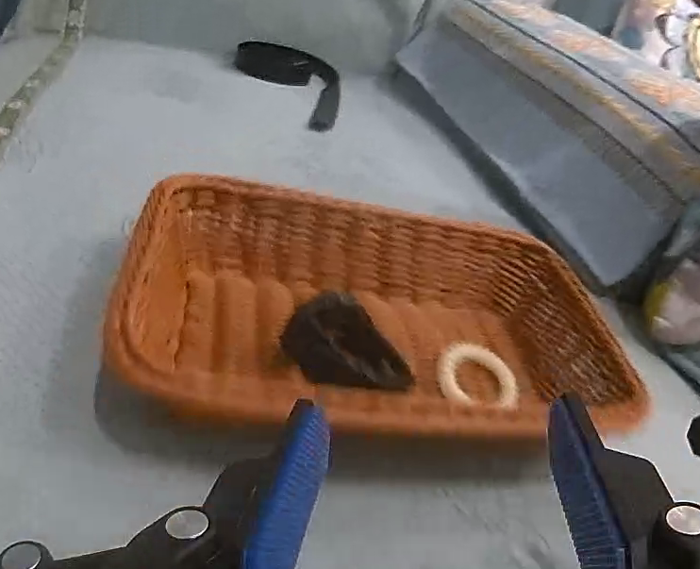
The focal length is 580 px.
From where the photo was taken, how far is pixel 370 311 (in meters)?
0.390

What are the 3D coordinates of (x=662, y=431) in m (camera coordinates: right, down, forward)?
(0.235, 0.116, 0.388)

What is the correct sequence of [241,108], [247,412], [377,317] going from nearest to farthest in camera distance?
[247,412] < [377,317] < [241,108]

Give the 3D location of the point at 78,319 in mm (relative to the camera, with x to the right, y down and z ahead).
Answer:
(-164, 21, 323)

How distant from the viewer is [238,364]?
1.038 ft

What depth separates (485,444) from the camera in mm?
312

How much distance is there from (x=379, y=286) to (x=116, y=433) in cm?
21.0

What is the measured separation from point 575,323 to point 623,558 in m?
0.316

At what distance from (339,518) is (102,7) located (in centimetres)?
95.2

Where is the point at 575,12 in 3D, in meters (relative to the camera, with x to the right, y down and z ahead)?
(0.537, -0.672, 1.237)

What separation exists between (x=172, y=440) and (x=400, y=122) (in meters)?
0.705

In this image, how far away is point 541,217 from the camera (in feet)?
2.145

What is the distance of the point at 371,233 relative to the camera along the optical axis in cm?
39.8

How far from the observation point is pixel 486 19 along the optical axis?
912mm

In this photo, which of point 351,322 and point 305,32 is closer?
point 351,322

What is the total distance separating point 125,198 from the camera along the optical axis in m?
0.450

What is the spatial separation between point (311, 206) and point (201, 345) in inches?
4.80

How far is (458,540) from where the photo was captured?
0.868ft

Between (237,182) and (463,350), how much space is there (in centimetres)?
18.1

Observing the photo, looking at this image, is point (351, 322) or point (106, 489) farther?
point (351, 322)

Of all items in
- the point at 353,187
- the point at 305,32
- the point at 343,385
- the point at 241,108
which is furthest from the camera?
the point at 305,32

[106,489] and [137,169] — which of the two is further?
[137,169]

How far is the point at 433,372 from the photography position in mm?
351
